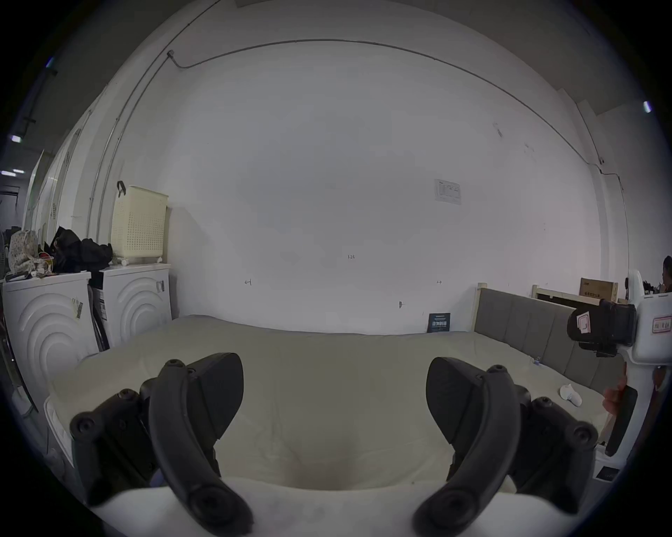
Please report the distance between the lens and the spot at column 295, row 438.
A: 71 cm B: 36 cm C: 51 cm D: 100 cm
B
How far would I have to move to get from the spot at column 292, row 163 to the spot at column 295, row 438 in a straight line?
A: 245 cm B: 42 cm C: 137 cm D: 76 cm
C
Is distance camera to the spot at column 455, row 405 smaller than 3.1 cm?
A: Yes B: No
B
